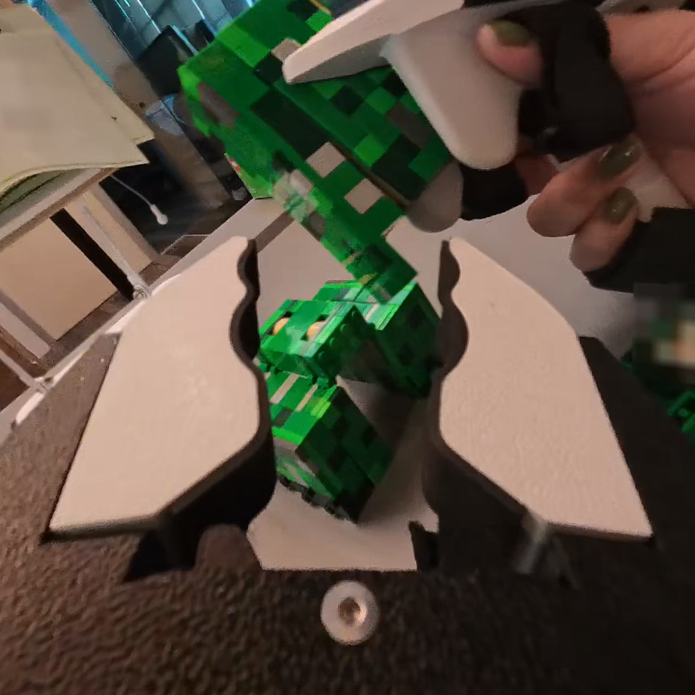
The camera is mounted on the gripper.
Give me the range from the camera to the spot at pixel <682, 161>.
15.9 cm
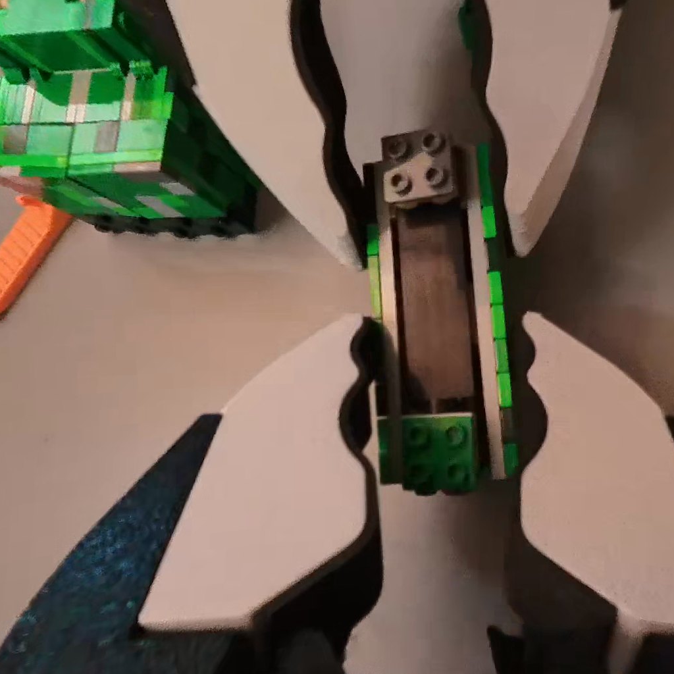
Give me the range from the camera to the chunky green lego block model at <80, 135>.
17.7 cm
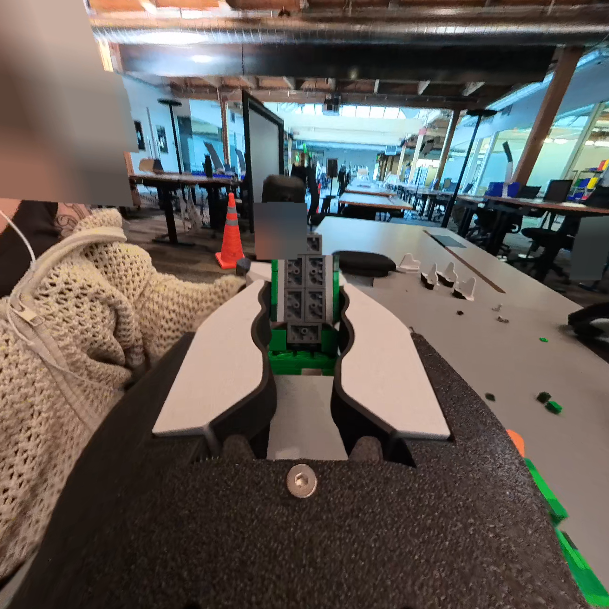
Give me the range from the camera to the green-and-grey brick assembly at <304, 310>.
11.9 cm
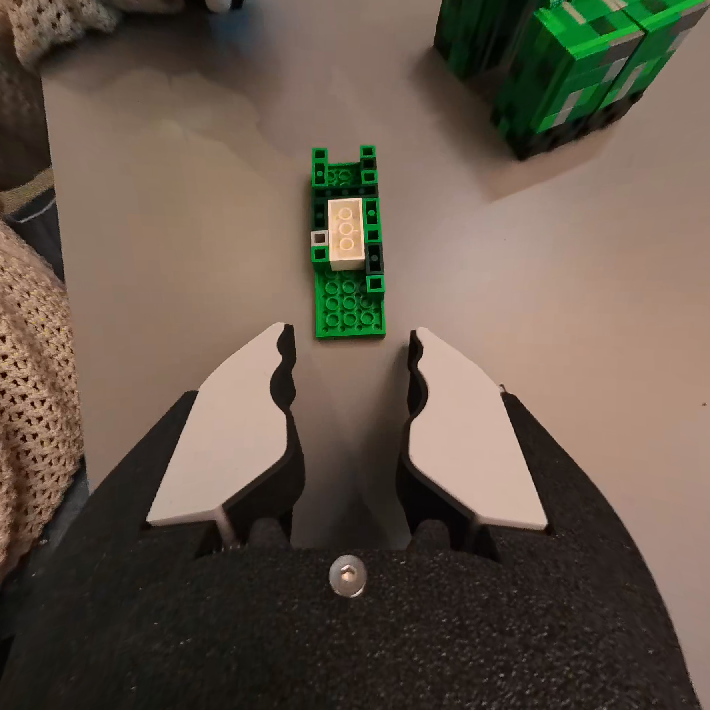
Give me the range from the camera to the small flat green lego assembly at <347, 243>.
14.9 cm
